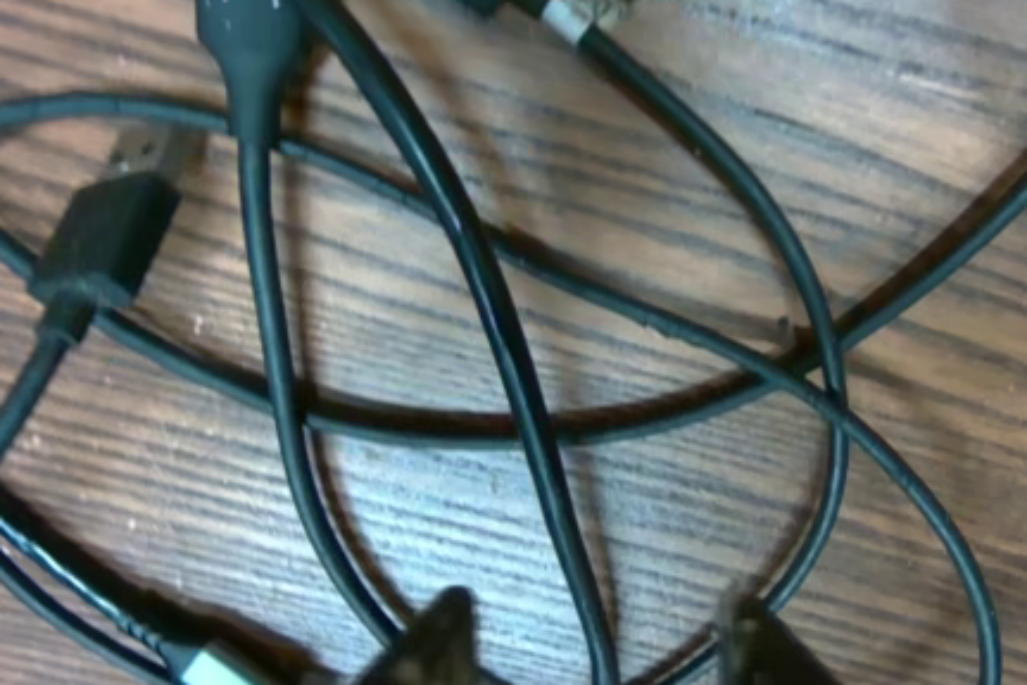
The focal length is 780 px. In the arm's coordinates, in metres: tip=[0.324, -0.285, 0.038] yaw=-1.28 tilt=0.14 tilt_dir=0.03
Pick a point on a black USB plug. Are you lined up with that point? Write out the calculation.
Black USB plug: pixel (110, 234)
Spot straight below the gripper: (592, 468)
Offset right in the picture ≈ -0.064 m
Offset up in the picture ≈ 0.045 m
Picture right, in the arm's axes = (cos(yaw), sin(yaw)) = (cos(-1.28), sin(-1.28)) = (0.287, -0.958)
Picture up, in the arm's axes = (-sin(yaw), cos(yaw)) = (0.958, 0.287)
Move = offset right × picture right + offset up × picture up = -0.064 × (0.287, -0.958) + 0.045 × (0.958, 0.287) = (0.025, 0.074) m
New position = tip + move = (0.324, -0.285) + (0.025, 0.074) = (0.349, -0.211) m
Distance to move = √(0.025² + 0.074²) = 0.078 m
Lined up (within 0.02 m)? 0.078 ≥ 0.02, so no
